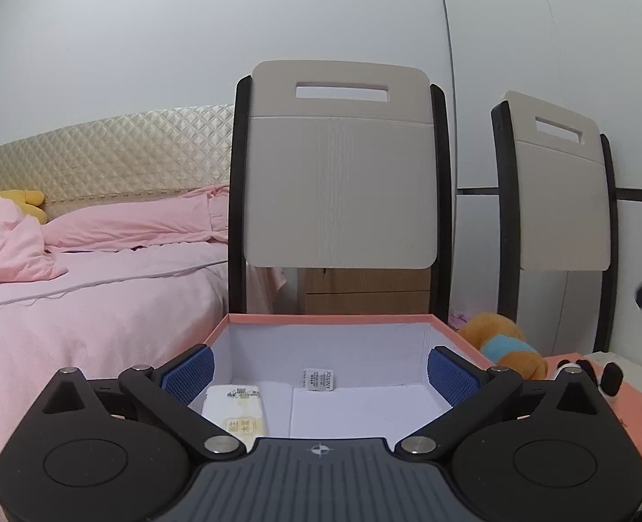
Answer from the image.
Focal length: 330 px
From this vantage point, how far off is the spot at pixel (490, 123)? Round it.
41 inches
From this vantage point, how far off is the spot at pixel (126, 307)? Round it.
12 inches
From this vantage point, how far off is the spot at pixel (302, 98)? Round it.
19 inches
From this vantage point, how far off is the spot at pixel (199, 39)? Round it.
45 inches
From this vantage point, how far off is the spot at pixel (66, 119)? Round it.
44 inches
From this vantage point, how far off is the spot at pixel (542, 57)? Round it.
27 inches
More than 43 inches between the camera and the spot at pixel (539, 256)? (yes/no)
no
